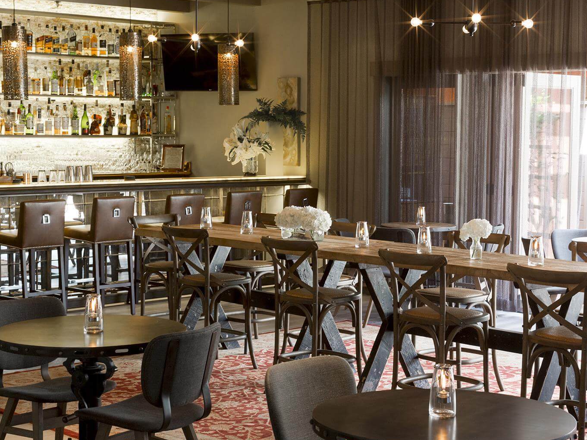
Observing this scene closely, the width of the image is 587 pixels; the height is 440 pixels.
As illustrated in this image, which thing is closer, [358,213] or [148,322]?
[148,322]

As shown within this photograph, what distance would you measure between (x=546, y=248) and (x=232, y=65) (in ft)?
11.2

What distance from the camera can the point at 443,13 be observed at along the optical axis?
8.71 m

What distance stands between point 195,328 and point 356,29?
3.95m

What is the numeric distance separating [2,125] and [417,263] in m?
7.24

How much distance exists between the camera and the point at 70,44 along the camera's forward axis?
36.2ft

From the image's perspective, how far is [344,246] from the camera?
5.82 meters

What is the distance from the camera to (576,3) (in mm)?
7783

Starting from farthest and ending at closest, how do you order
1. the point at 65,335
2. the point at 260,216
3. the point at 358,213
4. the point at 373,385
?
the point at 358,213 > the point at 260,216 > the point at 373,385 > the point at 65,335

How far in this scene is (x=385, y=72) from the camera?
926 centimetres

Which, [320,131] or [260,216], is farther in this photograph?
[320,131]

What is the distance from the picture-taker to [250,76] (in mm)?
10597

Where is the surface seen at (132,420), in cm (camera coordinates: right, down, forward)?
(-62, 78, 347)

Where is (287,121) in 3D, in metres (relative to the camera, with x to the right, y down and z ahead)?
(-0.07, -1.10, 9.99)

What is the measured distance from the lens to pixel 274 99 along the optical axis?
1044 centimetres

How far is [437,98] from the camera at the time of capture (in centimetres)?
884

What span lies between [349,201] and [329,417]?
23.8 feet

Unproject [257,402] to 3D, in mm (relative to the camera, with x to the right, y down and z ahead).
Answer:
(-219, 1120, 5450)

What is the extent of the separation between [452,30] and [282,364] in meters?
6.37

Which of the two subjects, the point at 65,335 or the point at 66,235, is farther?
the point at 66,235

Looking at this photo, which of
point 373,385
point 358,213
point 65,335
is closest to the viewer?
point 65,335

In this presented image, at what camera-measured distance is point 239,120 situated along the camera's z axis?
35.5ft

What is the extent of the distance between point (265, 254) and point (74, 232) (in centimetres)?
242
